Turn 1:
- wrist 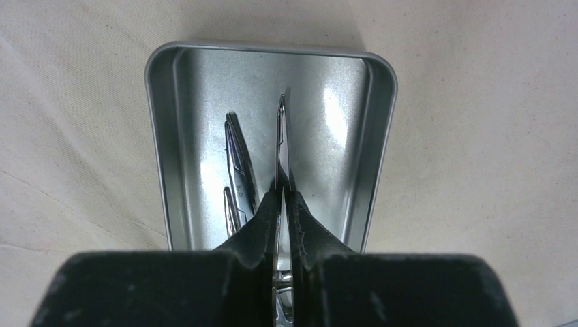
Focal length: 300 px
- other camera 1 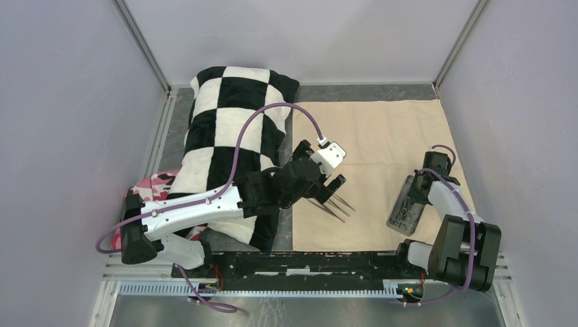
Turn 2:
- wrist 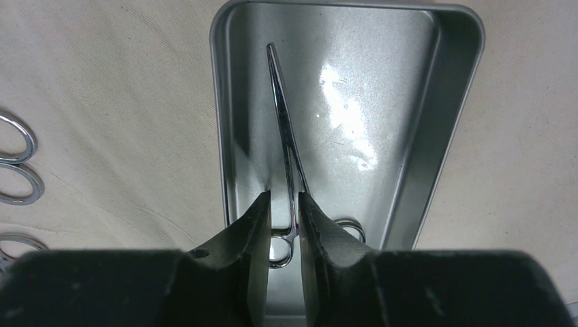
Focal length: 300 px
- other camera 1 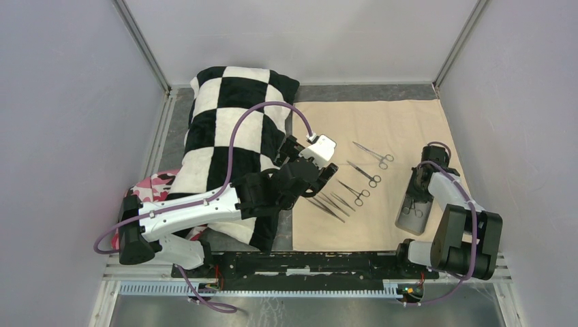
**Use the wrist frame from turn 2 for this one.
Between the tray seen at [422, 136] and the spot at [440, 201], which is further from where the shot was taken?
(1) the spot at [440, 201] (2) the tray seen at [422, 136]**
1

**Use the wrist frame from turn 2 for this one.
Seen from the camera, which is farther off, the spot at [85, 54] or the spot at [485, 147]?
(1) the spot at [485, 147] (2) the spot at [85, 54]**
1

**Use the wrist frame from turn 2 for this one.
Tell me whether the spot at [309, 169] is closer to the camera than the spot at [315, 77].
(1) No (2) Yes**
1

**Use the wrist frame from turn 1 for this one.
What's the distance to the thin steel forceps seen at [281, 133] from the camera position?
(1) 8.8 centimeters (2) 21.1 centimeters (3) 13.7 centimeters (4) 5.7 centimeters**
3

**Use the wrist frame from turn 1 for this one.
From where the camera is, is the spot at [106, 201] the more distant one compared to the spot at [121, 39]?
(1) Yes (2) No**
1

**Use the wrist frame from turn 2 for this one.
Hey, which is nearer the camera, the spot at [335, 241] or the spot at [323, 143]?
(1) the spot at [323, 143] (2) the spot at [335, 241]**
2

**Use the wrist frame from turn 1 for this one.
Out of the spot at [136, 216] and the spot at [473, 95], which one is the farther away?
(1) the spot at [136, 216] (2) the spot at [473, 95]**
1

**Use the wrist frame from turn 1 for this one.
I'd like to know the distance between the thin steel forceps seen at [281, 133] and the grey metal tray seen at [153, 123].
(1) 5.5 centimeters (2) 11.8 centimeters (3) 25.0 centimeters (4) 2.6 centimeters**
1

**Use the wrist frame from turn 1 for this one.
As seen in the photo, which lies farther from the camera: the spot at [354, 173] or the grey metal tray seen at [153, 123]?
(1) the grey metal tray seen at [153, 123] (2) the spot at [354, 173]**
2

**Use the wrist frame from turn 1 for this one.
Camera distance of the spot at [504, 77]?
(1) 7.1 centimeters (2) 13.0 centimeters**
2

